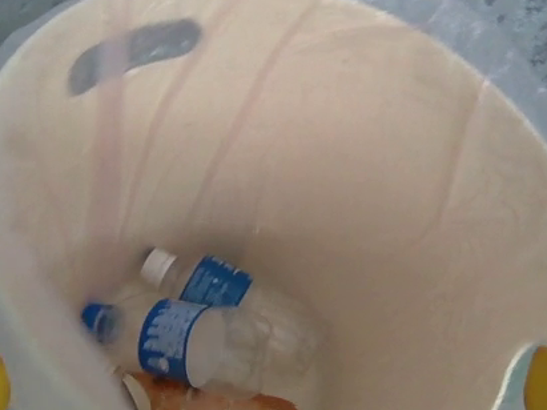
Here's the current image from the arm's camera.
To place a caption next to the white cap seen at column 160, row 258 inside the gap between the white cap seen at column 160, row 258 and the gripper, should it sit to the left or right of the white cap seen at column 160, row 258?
right
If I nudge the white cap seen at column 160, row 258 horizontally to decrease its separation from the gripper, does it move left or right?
right
